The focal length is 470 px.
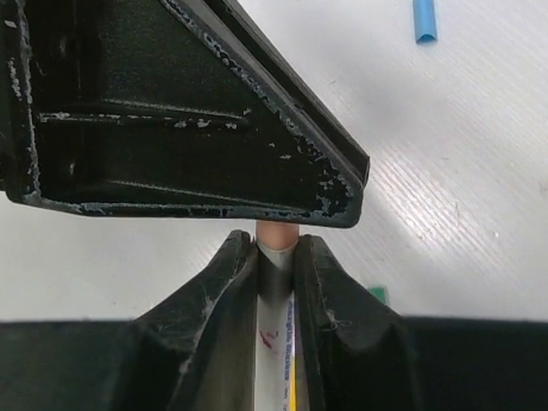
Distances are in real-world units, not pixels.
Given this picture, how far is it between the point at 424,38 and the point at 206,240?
0.191m

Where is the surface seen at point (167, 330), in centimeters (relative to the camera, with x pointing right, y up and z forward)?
(-1.7, -1.9, 7.3)

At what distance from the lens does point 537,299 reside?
0.811 ft

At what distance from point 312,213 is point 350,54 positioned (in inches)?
8.35

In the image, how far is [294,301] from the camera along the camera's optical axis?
142 mm

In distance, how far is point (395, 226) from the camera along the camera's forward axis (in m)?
0.277

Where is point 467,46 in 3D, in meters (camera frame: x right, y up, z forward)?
(0.117, 0.096, 0.275)

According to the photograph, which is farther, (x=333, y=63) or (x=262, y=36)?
(x=333, y=63)

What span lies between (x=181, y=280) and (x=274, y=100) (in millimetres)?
233

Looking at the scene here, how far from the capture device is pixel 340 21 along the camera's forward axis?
304mm

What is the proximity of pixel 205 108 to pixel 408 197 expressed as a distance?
0.633ft

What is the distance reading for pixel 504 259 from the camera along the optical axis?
25.5cm

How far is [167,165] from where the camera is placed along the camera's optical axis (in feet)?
0.385

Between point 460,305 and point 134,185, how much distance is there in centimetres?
20.7

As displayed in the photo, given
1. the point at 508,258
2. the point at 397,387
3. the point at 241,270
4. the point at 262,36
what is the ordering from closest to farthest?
the point at 397,387
the point at 241,270
the point at 262,36
the point at 508,258

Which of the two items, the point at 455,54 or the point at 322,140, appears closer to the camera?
the point at 322,140

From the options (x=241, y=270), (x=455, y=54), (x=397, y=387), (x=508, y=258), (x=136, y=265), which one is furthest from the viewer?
(x=136, y=265)

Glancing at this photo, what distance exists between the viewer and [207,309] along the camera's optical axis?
85 millimetres

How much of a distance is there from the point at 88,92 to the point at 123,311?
249 millimetres

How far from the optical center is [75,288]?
0.348 metres

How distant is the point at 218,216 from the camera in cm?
11.9

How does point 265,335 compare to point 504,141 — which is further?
point 504,141

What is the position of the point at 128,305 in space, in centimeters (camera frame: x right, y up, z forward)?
(-10.1, -7.0, 33.0)
